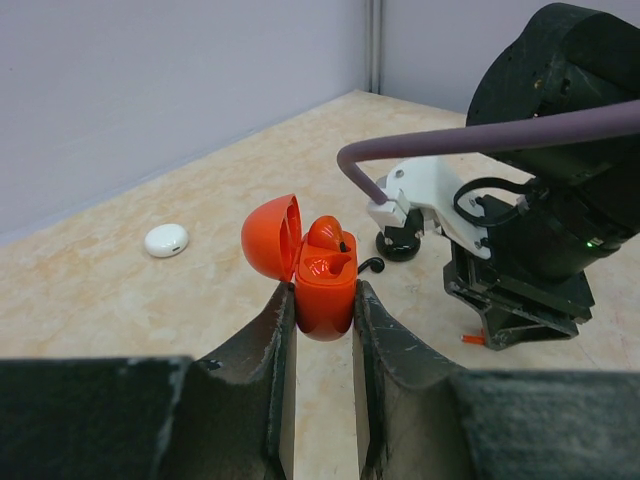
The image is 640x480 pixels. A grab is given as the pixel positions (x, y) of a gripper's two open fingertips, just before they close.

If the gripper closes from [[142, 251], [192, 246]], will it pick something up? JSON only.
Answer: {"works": true}

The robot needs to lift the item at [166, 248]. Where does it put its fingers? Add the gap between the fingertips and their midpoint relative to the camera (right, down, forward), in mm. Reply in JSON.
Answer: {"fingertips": [[138, 255], [197, 235]], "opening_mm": 70, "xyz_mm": [-186, 5, 464]}

